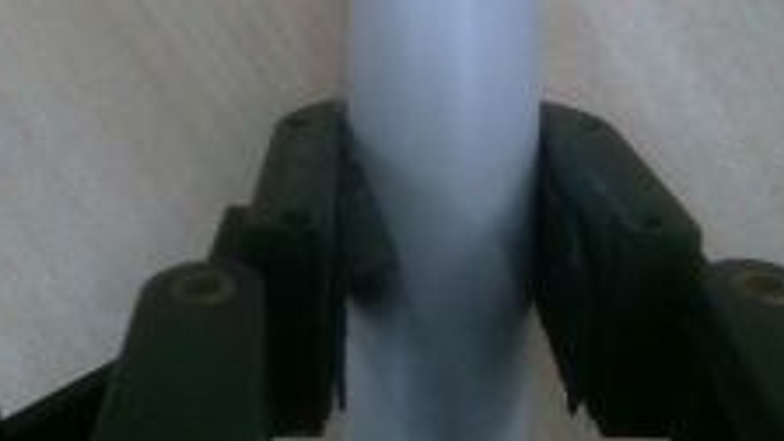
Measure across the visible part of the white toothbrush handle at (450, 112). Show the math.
Real size ≈ 2.1 cm
Endpoints: (348, 112), (537, 112)
Apparent size = 537 − 348 = 189 px
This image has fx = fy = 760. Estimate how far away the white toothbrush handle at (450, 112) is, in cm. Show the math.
Distance from the camera = focal length × real size ÷ apparent size = 760 × 2.1 ÷ 189 = 8.4 cm
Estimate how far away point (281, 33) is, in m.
0.113
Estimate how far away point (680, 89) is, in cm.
11.6
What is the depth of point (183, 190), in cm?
11.7
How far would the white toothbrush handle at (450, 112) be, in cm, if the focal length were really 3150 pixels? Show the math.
Distance from the camera = focal length × real size ÷ apparent size = 3150 × 2.1 ÷ 189 = 35.0 cm
